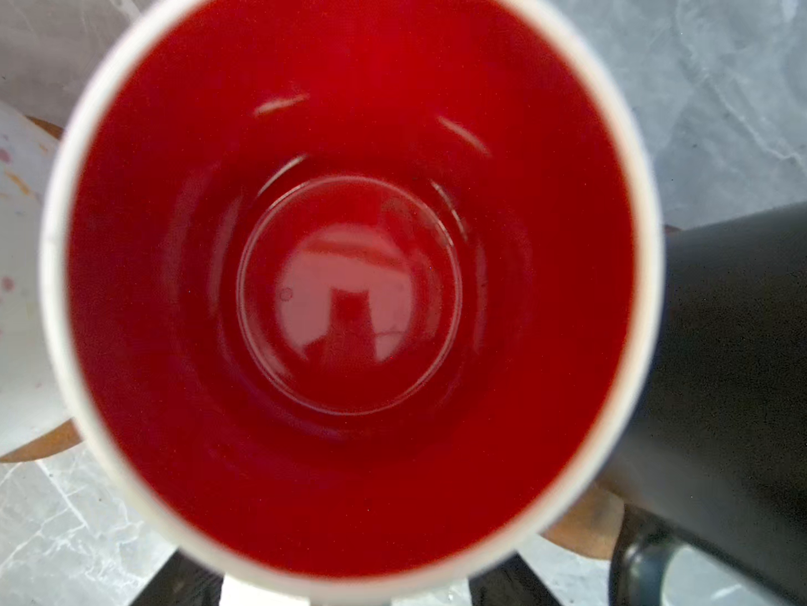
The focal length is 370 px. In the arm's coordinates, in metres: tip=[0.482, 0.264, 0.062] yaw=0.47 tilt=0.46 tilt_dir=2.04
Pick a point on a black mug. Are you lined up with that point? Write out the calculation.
Black mug: at (781, 375)
Where the gripper would land: (354, 470)
Offset right in the image ≈ 0.063 m
Offset up in the image ≈ 0.044 m
Image right, in the arm's axes = (cos(yaw), sin(yaw)) = (cos(0.47), sin(0.47)) = (0.892, 0.453)
Image up, in the arm's axes = (-sin(yaw), cos(yaw)) = (-0.453, 0.892)
Move = offset right × image right + offset up × image up = 0.063 × (0.892, 0.453) + 0.044 × (-0.453, 0.892) = (0.036, 0.068) m
Target = tip + move = (0.482, 0.264) + (0.036, 0.068) = (0.518, 0.332) m
Length of the move = √(0.036² + 0.068²) = 0.077 m
Lined up (within 0.02 m)? 0.077 ≥ 0.02, so no
